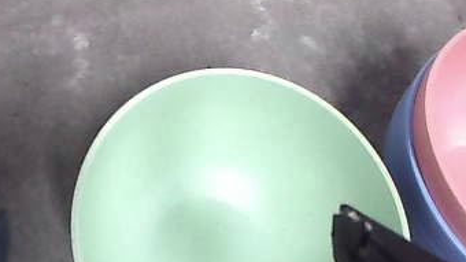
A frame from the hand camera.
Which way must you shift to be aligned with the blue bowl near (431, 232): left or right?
Right
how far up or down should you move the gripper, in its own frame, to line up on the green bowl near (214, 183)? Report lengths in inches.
3.5 in down
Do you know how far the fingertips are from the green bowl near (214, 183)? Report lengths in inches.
~8.2 in
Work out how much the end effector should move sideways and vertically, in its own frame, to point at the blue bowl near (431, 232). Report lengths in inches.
4.8 in right / 3.5 in down
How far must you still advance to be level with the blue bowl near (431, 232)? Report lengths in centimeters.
~13.8 cm
